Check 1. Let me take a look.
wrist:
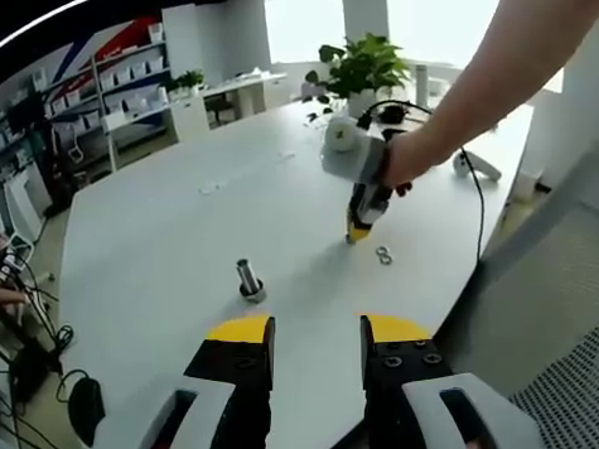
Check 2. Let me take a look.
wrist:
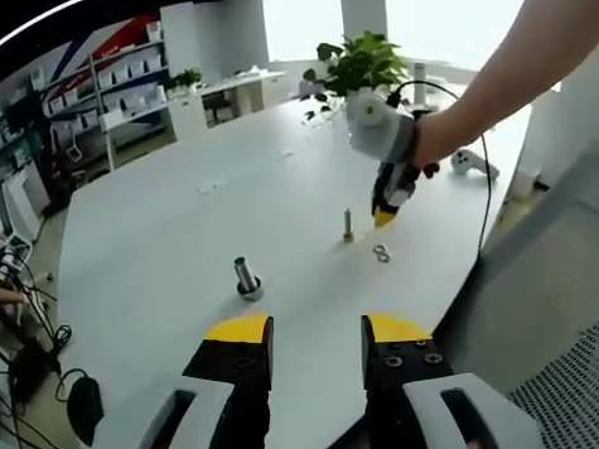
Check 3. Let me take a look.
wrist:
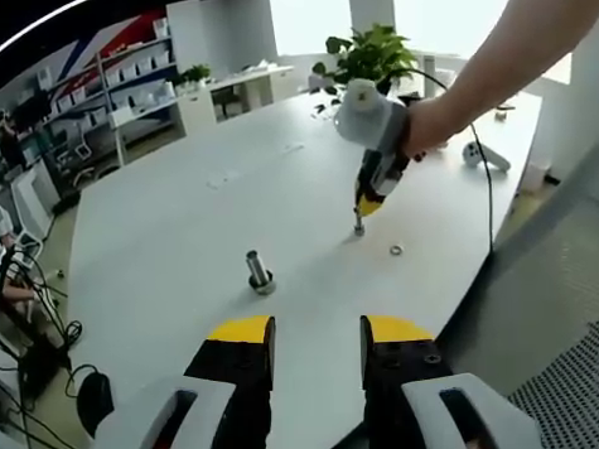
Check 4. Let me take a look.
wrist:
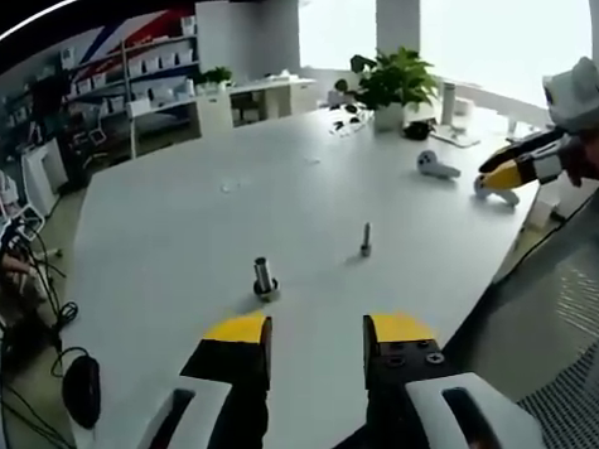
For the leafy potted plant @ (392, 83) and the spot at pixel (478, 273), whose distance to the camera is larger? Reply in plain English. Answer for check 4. I'd go with the leafy potted plant @ (392, 83).
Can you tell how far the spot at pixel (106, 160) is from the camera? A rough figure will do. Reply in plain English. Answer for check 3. Maybe 13 feet.
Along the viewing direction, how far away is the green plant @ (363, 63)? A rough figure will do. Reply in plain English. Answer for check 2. Somewhere near 3 feet.
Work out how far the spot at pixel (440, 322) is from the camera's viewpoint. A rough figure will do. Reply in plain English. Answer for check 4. Roughly 1 foot from the viewpoint.
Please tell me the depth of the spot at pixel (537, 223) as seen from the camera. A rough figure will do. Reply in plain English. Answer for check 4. Its depth is about 5 feet.
